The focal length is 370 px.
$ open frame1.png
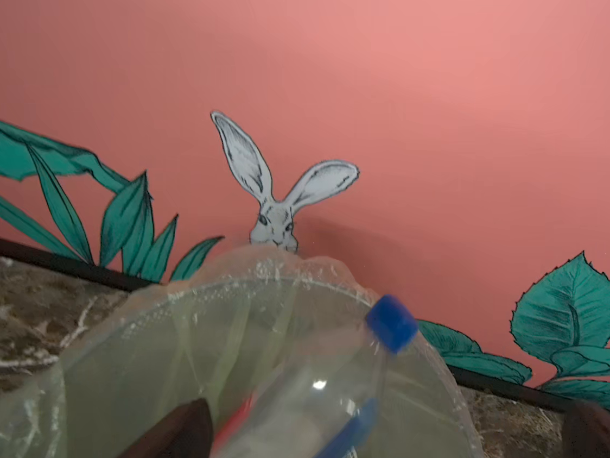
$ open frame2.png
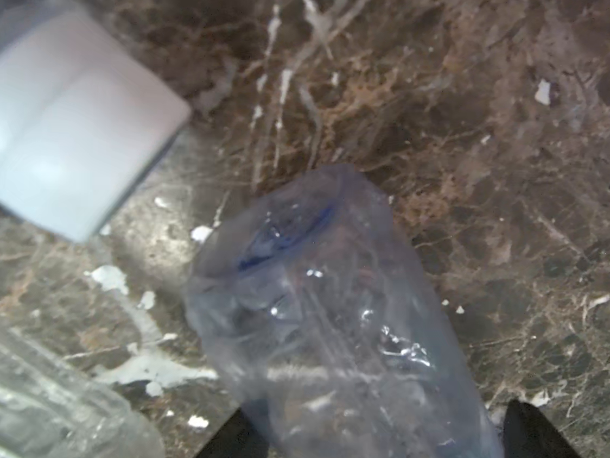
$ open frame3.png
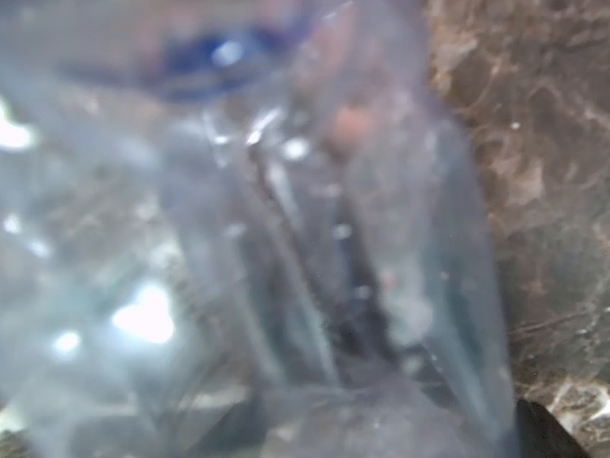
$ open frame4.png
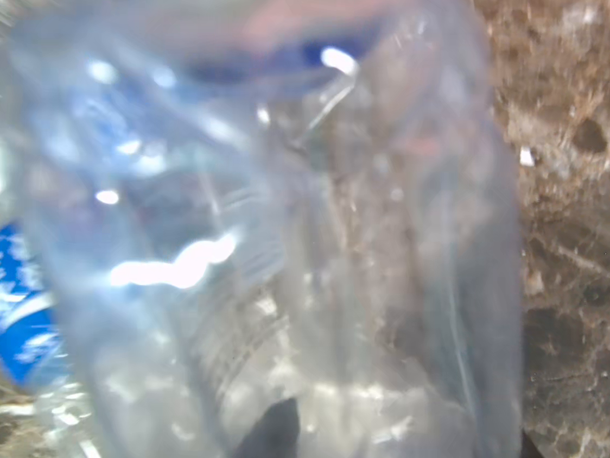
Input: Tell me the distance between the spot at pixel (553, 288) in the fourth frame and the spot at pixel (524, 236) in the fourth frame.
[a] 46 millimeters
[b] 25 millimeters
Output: b
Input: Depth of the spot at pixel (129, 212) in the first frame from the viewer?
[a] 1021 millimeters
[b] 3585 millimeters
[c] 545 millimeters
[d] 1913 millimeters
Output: c
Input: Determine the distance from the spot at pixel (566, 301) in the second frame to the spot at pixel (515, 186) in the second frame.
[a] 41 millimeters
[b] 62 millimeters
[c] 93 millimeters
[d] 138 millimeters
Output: b
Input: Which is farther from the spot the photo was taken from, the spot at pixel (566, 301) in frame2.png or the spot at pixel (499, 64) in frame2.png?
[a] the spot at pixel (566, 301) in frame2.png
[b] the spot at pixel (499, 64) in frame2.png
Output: a
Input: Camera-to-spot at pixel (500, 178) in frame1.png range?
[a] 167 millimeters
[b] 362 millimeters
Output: b
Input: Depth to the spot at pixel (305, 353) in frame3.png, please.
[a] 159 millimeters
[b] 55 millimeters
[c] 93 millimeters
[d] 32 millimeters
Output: c
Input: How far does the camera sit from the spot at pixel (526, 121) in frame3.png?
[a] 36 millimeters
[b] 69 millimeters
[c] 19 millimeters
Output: b
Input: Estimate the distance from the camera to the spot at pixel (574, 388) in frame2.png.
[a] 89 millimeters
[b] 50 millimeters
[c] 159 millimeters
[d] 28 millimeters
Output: c
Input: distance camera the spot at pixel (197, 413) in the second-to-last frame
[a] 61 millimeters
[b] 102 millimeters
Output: b
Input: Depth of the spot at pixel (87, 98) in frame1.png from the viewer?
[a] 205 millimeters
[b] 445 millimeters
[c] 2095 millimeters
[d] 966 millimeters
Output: b
